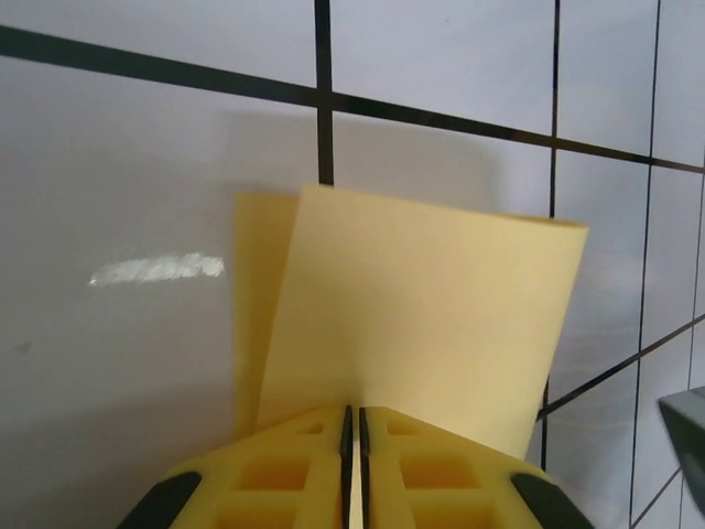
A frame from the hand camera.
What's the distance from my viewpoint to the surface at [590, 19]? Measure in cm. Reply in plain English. The depth is 16.5 cm.
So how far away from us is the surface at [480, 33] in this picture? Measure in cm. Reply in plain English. 12.3 cm, roughly.
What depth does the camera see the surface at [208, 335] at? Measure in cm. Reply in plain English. About 8.0 cm.
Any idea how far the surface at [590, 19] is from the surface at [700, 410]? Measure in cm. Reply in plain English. Approximately 14.3 cm.
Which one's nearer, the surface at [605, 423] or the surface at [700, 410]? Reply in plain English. The surface at [700, 410], by the look of it.
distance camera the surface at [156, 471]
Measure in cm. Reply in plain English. Maybe 7.6 cm.
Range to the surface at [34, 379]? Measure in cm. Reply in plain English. The surface at [34, 379] sits about 6.4 cm away.
